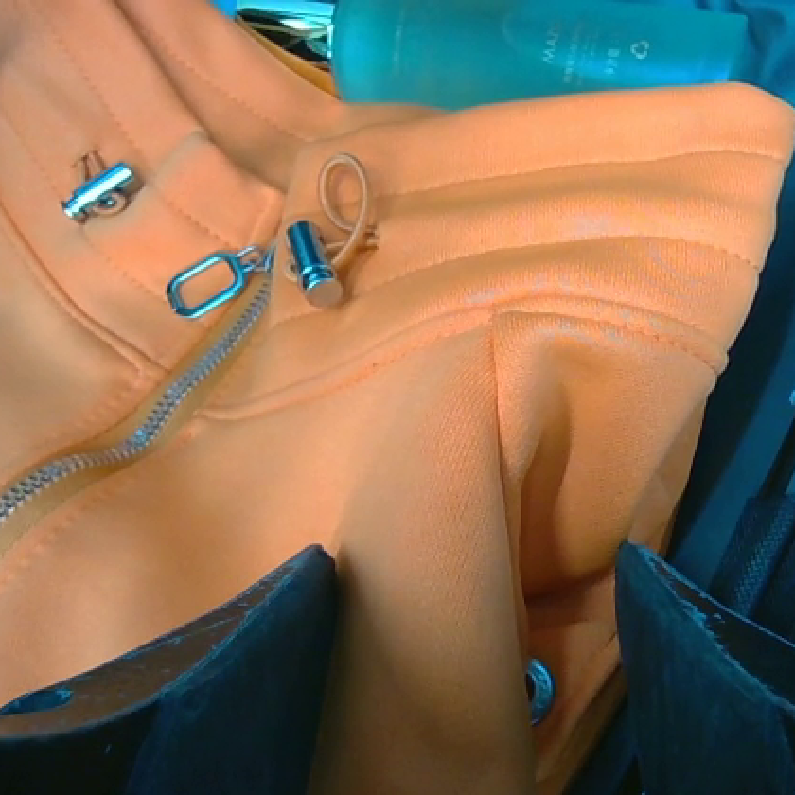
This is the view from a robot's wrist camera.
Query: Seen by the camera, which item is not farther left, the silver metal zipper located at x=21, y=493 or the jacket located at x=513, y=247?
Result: the jacket
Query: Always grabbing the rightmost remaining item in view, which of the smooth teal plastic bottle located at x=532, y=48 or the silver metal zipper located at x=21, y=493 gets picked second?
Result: the silver metal zipper
